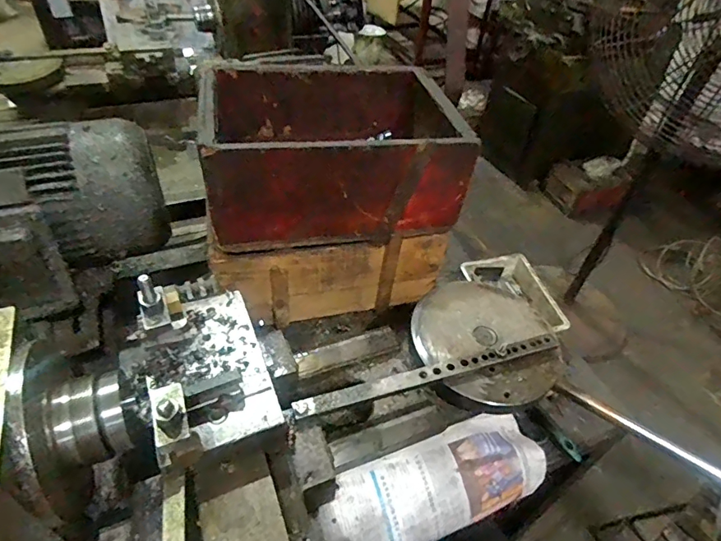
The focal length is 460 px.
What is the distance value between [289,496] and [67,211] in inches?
17.03

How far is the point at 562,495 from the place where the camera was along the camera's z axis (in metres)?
1.319

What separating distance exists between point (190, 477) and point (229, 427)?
0.054 m

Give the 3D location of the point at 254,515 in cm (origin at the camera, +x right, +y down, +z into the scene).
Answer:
(-9.4, 21.6, 40.9)

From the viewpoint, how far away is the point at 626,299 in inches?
75.05

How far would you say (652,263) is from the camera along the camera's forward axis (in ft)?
6.762

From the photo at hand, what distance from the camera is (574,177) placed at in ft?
7.756

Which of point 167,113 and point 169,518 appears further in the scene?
point 167,113

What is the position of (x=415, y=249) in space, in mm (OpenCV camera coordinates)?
(86, -33, 720)

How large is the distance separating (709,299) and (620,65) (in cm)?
108.2

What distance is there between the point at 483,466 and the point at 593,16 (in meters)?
2.079

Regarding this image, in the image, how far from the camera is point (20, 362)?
0.351 meters

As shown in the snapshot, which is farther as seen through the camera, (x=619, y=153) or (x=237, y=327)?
(x=619, y=153)

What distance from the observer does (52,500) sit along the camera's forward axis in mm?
336

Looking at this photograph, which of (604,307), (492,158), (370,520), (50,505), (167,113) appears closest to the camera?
(50,505)

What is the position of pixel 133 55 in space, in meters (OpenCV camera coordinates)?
(-0.512, -0.486, 1.044)

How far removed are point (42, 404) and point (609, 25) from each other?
2316 mm

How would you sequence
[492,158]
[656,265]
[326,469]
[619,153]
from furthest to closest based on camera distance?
[492,158] > [619,153] > [656,265] > [326,469]

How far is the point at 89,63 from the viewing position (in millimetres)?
1155

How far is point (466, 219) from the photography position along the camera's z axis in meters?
2.435

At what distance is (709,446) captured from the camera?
1547 mm

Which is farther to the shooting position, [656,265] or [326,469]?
[656,265]

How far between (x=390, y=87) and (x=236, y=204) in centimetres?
35.5
